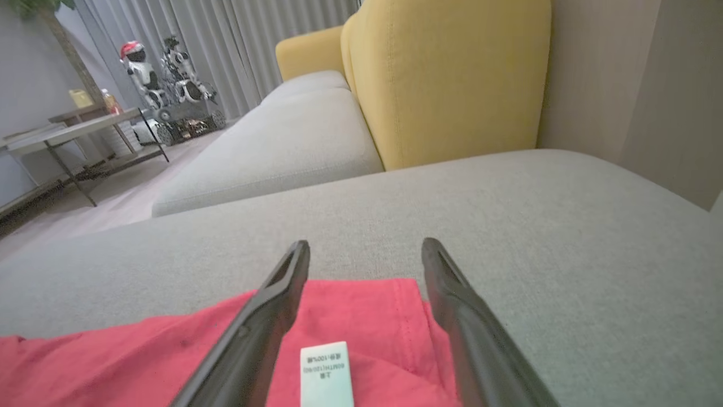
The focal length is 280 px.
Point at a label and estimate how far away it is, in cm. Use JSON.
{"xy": [326, 373], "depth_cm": 14.1}
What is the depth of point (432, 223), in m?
0.287
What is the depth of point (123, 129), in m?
2.802
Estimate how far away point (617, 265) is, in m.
0.209
